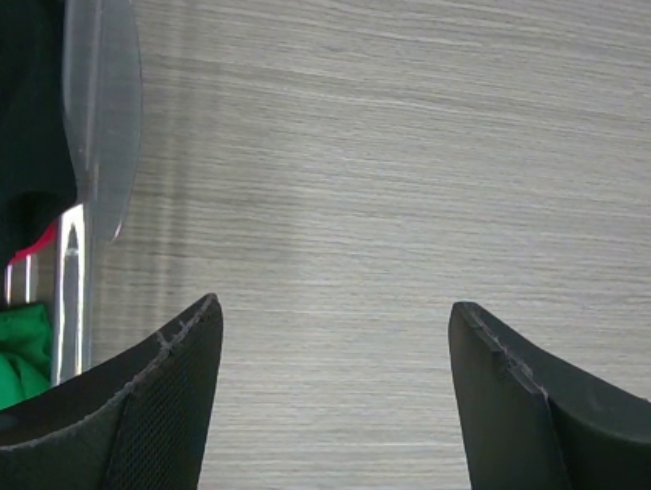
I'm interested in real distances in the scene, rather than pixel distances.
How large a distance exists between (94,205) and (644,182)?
315mm

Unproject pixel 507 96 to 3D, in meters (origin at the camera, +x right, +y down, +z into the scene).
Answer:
(0.105, -0.085, 0.342)

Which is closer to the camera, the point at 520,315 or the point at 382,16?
the point at 382,16

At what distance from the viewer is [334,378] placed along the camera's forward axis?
34.1cm

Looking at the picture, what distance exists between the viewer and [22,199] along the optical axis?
0.707 feet

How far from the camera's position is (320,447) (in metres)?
0.34

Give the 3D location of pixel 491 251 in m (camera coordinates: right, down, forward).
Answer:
(0.097, 0.004, 0.350)

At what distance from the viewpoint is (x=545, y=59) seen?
34.4 cm

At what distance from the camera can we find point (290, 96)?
32.1 centimetres

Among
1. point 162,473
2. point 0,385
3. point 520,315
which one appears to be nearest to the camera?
point 162,473

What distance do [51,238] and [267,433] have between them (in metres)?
0.15

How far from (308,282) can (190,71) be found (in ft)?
0.41

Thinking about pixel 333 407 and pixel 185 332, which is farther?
pixel 333 407

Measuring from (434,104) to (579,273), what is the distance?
137 millimetres

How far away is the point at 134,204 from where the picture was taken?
1.027 feet

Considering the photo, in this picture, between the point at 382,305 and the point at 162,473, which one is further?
the point at 382,305

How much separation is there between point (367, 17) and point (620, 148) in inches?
6.82

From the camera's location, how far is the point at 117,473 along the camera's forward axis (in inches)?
3.27

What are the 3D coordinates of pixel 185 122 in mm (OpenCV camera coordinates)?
(-72, -63, 313)

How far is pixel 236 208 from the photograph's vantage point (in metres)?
0.32

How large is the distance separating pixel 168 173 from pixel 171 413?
0.732ft

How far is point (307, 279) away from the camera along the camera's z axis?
1.091ft

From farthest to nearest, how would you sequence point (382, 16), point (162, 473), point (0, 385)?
1. point (382, 16)
2. point (0, 385)
3. point (162, 473)
